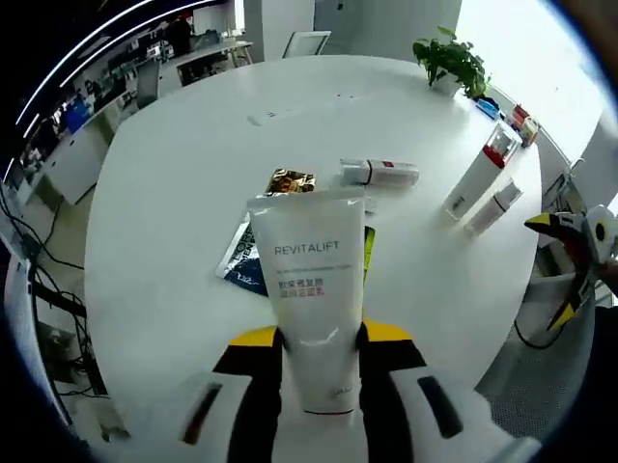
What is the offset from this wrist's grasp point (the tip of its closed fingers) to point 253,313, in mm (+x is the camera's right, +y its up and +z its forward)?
(-58, -35, 68)

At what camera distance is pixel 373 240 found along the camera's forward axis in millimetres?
239

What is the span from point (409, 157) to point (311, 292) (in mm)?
336

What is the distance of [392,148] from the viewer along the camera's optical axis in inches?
13.25

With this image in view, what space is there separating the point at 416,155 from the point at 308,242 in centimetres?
34.6

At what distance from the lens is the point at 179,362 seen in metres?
0.154

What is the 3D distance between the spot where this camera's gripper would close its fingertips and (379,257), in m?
0.134

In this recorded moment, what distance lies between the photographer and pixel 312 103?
16.29 inches

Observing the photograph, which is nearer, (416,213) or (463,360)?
(463,360)

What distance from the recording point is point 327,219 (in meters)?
0.090

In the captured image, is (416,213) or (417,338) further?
(416,213)

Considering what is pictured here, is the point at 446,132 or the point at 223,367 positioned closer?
the point at 223,367

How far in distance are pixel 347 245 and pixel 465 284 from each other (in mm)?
234

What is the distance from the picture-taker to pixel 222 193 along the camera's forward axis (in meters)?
0.269

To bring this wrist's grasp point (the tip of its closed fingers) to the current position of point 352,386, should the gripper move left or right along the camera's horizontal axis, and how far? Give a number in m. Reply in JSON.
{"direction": "right", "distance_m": 0.027}

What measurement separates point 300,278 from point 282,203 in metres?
0.036

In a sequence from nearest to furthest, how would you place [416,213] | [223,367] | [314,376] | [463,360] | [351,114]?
[223,367], [314,376], [463,360], [416,213], [351,114]

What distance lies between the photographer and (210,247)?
226 millimetres

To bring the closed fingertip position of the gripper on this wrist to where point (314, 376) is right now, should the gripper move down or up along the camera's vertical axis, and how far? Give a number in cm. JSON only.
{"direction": "down", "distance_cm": 3.2}

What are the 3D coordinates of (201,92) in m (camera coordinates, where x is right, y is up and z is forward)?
(-0.382, 0.478, 0.500)

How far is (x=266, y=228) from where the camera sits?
3.67 inches

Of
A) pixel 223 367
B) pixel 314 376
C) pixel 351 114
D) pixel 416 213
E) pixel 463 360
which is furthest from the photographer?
pixel 351 114

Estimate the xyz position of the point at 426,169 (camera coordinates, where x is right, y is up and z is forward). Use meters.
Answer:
(0.205, 0.111, 0.315)

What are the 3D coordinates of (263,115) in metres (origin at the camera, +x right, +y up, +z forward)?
(-0.107, 0.251, 0.382)

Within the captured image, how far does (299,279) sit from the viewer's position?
0.094 metres

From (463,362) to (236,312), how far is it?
0.278m

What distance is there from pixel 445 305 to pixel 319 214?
0.709 feet
